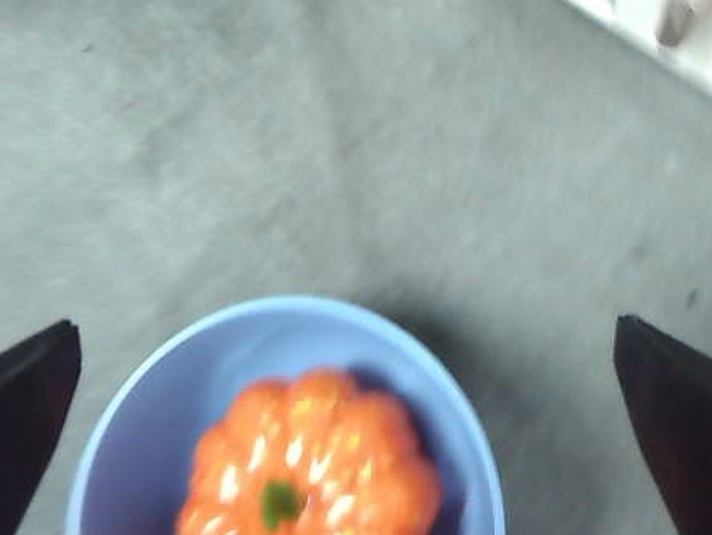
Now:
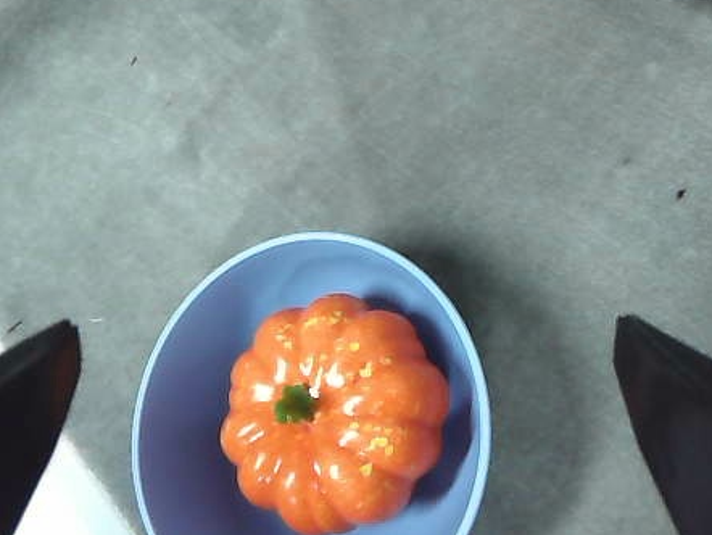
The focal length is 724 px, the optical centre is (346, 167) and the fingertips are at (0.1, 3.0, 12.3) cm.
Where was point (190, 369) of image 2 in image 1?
[143, 442]
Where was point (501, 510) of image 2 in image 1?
out of view
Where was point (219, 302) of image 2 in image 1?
[182, 364]
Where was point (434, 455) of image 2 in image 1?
out of view
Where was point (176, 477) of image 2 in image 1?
out of view
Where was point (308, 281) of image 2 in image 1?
[288, 345]
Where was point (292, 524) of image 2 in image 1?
out of view
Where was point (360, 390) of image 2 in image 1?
[356, 490]
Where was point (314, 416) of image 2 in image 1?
[300, 516]
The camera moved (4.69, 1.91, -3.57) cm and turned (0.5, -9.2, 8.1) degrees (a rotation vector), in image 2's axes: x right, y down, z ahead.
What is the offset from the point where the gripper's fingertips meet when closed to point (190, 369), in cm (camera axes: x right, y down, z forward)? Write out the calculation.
Same point in image 1: (143, 442)
Lens distortion: small
With the camera's turn undone = (143, 442) rotated by (-0.5, 9.2, -8.1) degrees = (303, 459)
Parallax in x = 303 - 190 = 113 px
Pixels from centre = 303 - 346 = -43 px
Depth = (focal length · move right - pixels from centre · move ahead) / parallax = (724 · 4.69 - (-43) · (-3.57)) / 113 = (3395.56 - 153.51) / 113 = 3242.05 / 113 = 28.7 cm
Right of the camera = (x - centre x) · depth / focal length = (190 - 346) · 28.7 / 724 = -6.2 cm
Down from the camera = (y - centre y) · depth / focal length = (369 - 167) · 28.7 / 724 = 8.0 cm
From the fingertips = (right, down, depth) - fingertips = (-6.2, 8.0, 28.7) - (0.1, 3.0, 12.3) = (-6.3, 5.0, 16.4) cm
Between the fingers? no
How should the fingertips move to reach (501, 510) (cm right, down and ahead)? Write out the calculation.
Same point in image 1: out of view, so can't triangulate
Depth ≈ 26.9 cm
Right of the camera = (x - centre x) · depth / focal length = (501 - 346) · 26.9 / 724 = 5.8 cm
Down from the camera = (y - centre y) · depth / focal length = (510 - 167) · 26.9 / 724 = 12.7 cm
From the fingertips = (right, down, depth) - fingertips = (5.8, 12.7, 26.9) - (0.1, 3.0, 12.3) = (5.7, 9.7, 14.6) cm
Between the fingers? no
